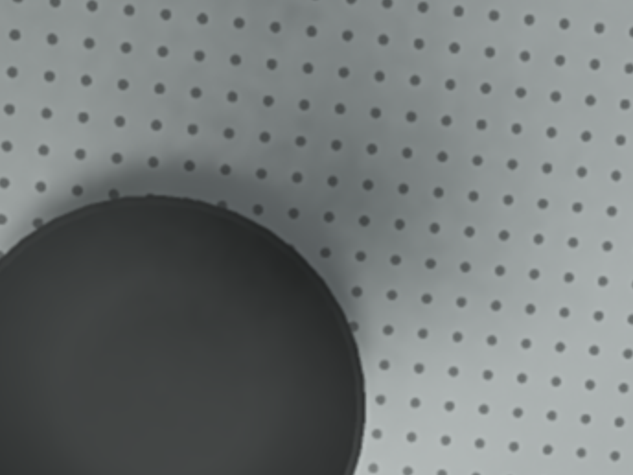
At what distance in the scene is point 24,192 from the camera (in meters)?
0.205

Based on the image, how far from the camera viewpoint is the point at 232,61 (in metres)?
0.213

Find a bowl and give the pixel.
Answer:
(151, 404)

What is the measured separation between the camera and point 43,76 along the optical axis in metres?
0.208

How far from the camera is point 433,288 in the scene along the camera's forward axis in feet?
0.688

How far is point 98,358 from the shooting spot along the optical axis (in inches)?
7.75

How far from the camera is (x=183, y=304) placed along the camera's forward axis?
0.200 m

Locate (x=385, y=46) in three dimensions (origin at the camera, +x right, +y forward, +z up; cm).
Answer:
(2.4, 21.6, 6.5)

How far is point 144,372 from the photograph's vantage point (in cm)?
19.7

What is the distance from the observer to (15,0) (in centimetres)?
21.0
